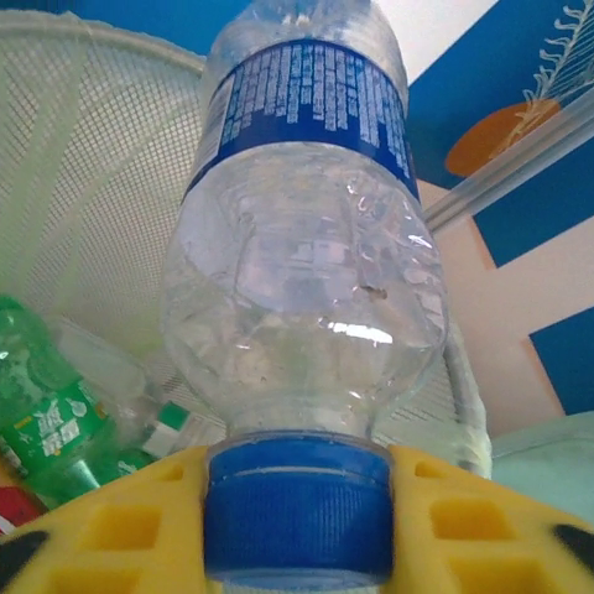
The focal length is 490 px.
1. Where does the green bottle located at (34,415) sit laterally compared with the fingertips?
15.5 centimeters left
2. Quick check: fingertips to the green bottle located at (34,415), along the approach axis, how far?
15.7 centimeters
